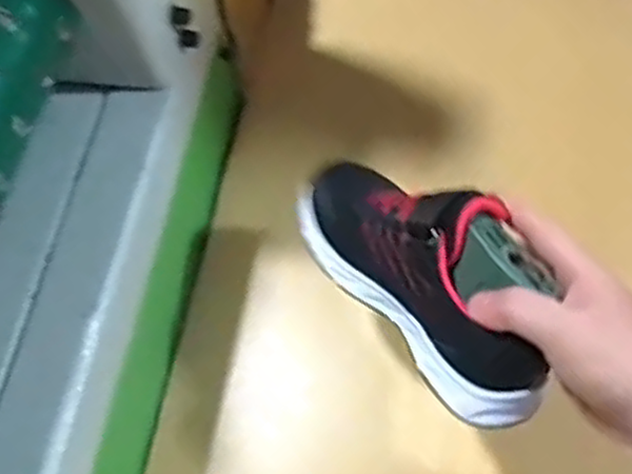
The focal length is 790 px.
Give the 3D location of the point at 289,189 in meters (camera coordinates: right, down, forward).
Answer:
(-0.022, -0.040, 0.658)

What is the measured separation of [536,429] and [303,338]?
182 mm

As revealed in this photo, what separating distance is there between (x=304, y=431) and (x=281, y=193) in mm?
195

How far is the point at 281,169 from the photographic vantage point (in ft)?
2.200

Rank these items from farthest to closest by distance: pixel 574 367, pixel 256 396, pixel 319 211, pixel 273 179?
pixel 273 179 → pixel 256 396 → pixel 319 211 → pixel 574 367

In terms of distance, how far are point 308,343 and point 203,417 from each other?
0.308ft

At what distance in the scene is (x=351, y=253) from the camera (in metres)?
0.517

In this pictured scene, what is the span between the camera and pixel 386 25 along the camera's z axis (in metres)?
0.708

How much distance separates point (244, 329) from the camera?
2.027ft

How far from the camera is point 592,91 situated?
2.212 feet

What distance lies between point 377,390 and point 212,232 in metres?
0.191

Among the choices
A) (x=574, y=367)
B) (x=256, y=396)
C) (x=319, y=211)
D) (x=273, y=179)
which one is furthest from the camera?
(x=273, y=179)

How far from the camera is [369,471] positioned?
0.571 m

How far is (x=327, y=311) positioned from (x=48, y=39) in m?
0.271

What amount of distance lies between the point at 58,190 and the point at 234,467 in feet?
0.757

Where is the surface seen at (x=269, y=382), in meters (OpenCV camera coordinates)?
(-0.035, 0.110, 0.599)

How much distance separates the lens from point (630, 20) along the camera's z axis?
671mm

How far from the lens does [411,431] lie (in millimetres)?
573

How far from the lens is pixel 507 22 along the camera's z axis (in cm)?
68.5

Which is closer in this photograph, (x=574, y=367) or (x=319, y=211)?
(x=574, y=367)

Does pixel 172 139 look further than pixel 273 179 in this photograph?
No

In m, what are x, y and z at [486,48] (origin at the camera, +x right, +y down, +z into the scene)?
(0.151, -0.168, 0.697)

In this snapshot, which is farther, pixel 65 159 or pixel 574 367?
pixel 65 159
